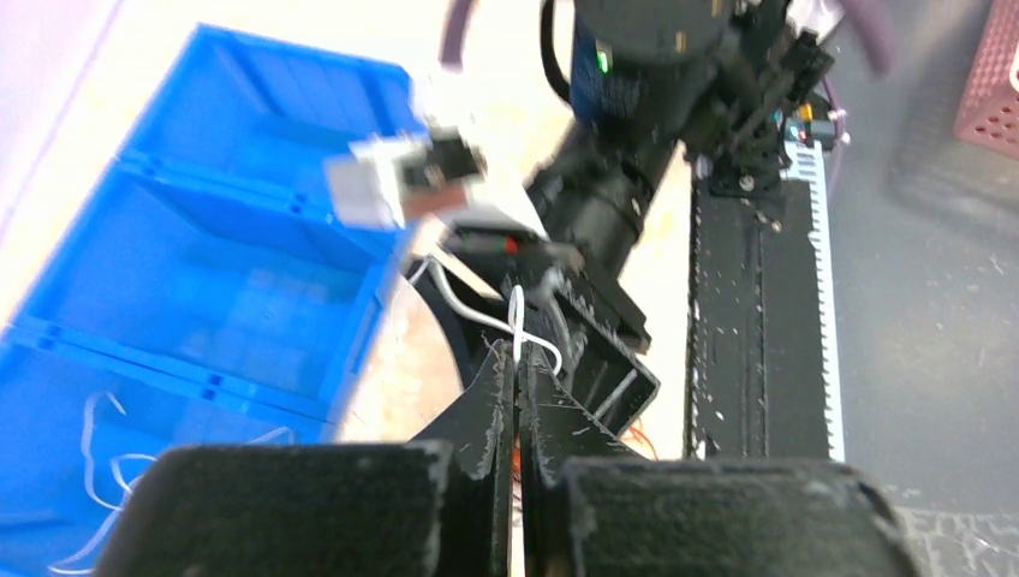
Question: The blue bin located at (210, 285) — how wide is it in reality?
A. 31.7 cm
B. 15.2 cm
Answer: B.

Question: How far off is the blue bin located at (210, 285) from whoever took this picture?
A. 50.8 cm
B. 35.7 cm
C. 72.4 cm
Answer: A.

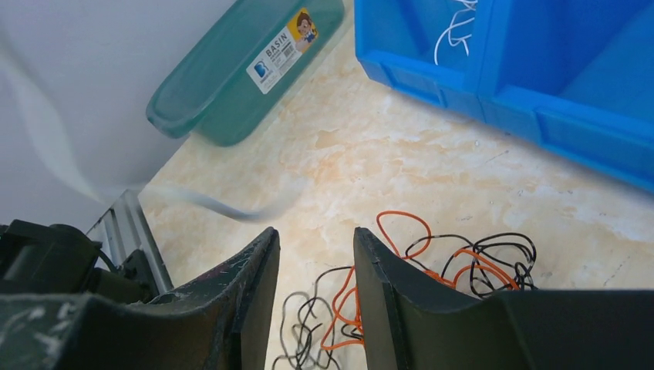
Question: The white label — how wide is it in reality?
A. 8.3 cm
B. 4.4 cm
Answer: B.

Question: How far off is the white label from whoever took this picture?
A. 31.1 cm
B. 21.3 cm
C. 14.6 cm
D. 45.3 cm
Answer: D.

